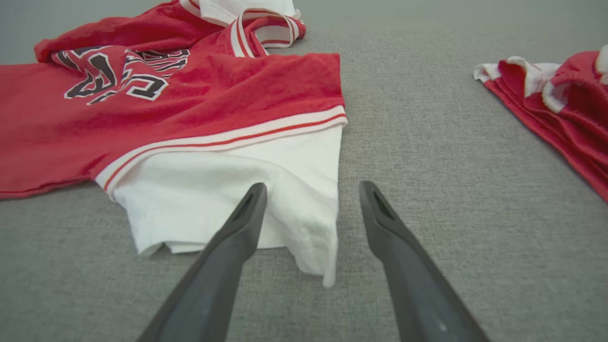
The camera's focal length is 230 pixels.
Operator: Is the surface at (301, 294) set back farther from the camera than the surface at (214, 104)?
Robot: no
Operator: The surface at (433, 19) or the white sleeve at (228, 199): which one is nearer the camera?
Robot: white sleeve at (228, 199)
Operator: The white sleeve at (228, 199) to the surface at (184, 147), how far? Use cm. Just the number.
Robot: 4.6
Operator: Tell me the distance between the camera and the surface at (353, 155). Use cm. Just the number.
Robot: 14.9
